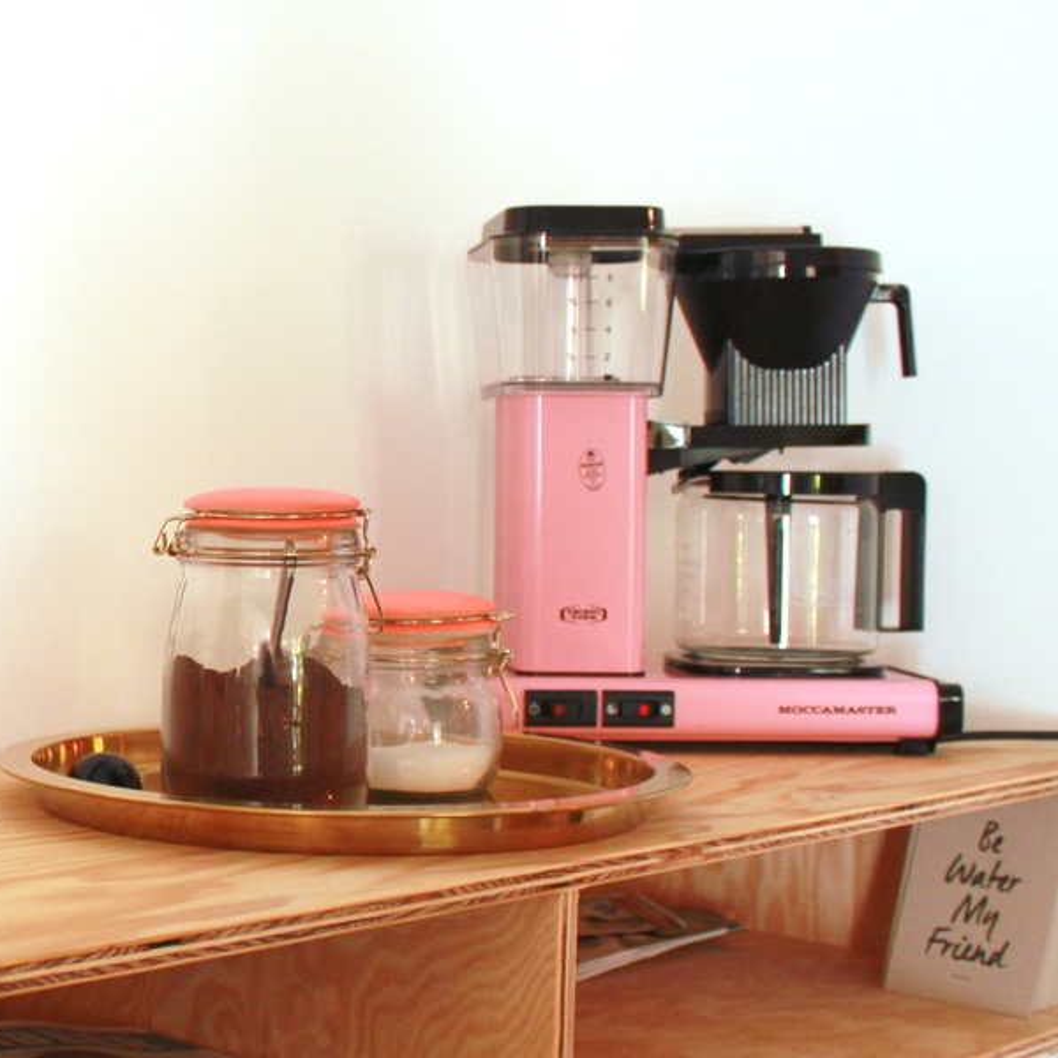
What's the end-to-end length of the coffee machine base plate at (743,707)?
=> End to end, the coffee machine base plate at (743,707) spans about 0.29 m.
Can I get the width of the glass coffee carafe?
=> The width of the glass coffee carafe is 0.18 m.
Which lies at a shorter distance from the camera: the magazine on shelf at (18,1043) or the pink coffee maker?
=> When the magazine on shelf at (18,1043) and the pink coffee maker are compared by distance to the camera, the closer is the magazine on shelf.
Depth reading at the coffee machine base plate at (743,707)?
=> Looking through the camera, the coffee machine base plate at (743,707) is about 1.60 m away.
